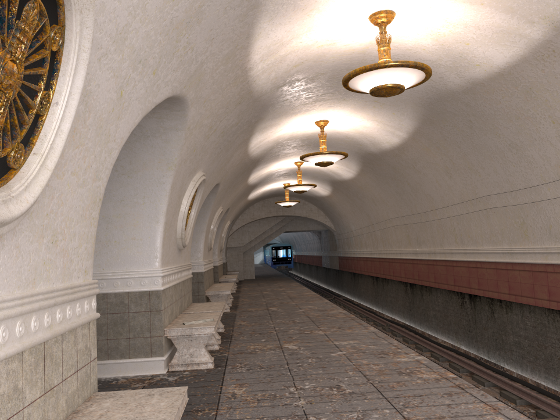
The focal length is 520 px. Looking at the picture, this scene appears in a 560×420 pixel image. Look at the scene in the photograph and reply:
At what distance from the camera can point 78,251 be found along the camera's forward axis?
10.4 ft

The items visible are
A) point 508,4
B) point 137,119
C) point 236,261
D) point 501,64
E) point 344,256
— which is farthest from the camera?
point 236,261

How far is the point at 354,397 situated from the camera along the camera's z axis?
472 centimetres

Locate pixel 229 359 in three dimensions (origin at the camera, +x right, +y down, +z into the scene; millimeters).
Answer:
(-660, 1938, 6702)

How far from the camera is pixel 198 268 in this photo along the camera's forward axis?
12130 millimetres

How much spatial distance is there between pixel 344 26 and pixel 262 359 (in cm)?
422

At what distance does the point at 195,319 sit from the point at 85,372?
3742mm

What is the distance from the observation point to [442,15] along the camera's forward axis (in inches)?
231

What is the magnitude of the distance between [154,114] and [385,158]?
807 cm

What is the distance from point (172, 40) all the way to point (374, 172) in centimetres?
1078

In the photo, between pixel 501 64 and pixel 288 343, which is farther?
pixel 288 343

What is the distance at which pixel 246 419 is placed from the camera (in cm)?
424

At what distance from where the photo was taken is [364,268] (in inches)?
795

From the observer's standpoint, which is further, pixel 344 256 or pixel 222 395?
pixel 344 256

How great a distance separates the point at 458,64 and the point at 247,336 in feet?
17.2

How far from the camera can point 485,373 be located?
28.7ft

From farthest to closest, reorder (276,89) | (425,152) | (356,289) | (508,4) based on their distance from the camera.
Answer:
(356,289), (425,152), (276,89), (508,4)

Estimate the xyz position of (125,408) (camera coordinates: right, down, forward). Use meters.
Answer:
(-0.89, 1.14, 2.98)

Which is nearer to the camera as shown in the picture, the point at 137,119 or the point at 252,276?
the point at 137,119

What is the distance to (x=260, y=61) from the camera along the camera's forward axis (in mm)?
6021

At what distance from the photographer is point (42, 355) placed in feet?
8.41

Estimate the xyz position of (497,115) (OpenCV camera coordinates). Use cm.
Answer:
(318, -138, 753)

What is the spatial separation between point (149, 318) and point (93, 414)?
3272 mm
